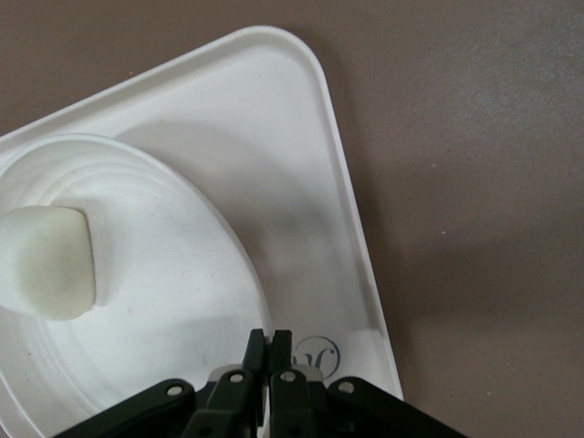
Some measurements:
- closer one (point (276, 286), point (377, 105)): point (377, 105)
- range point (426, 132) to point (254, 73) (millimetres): 90
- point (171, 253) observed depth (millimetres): 200
